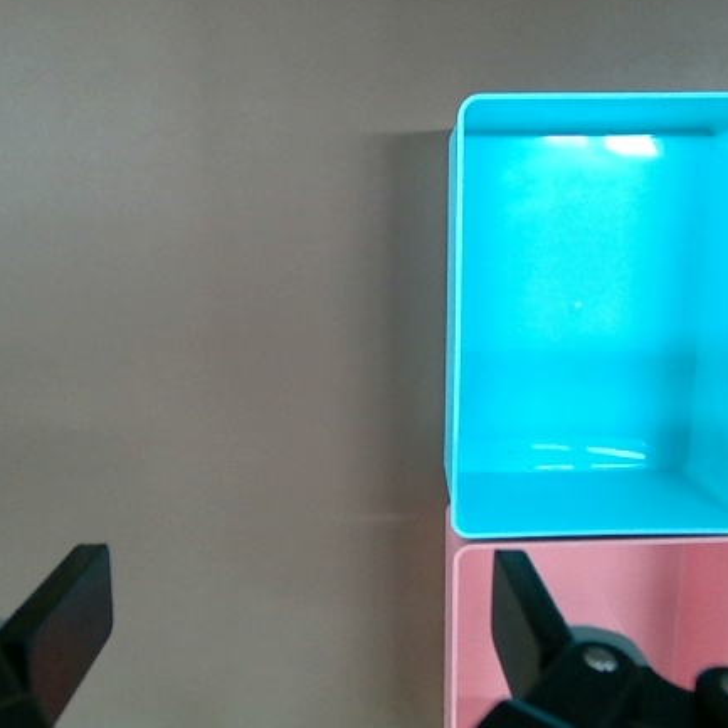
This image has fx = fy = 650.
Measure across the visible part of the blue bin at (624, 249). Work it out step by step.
True span ~ 32.3 cm
Edges: (624, 534), (630, 95)
Span in pixels = sqrt((630 - 624)**2 + (534 - 95)**2) = 439 px
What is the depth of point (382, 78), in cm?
52.7
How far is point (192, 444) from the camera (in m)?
0.577
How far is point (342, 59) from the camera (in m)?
0.524
